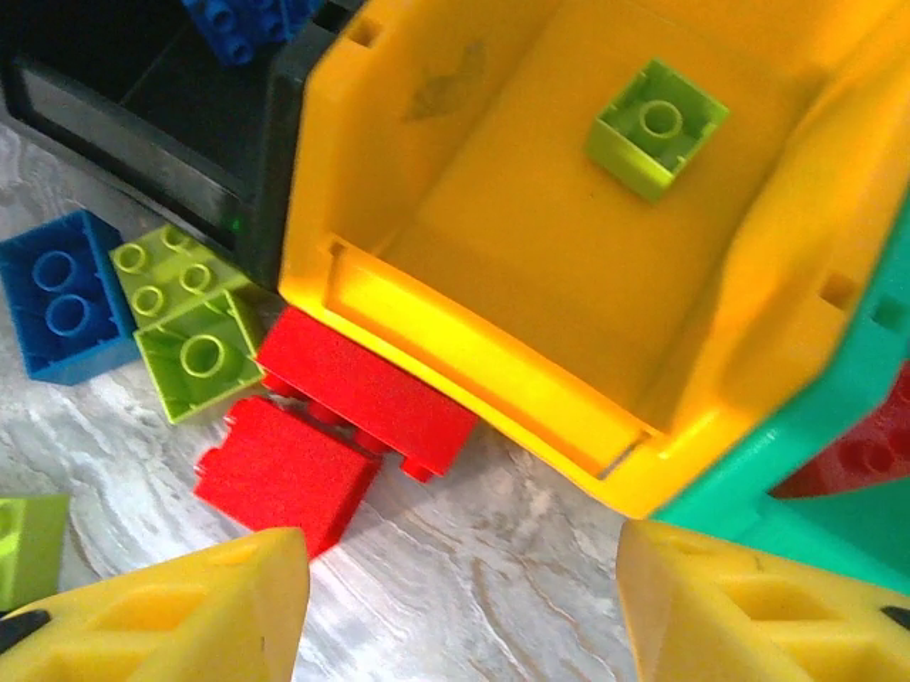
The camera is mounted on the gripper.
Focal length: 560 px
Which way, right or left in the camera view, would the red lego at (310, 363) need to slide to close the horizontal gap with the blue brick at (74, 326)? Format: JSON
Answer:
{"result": "left"}
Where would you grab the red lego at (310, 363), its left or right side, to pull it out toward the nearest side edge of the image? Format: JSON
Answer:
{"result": "left"}
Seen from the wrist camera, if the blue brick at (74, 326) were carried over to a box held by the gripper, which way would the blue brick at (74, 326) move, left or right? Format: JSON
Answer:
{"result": "right"}
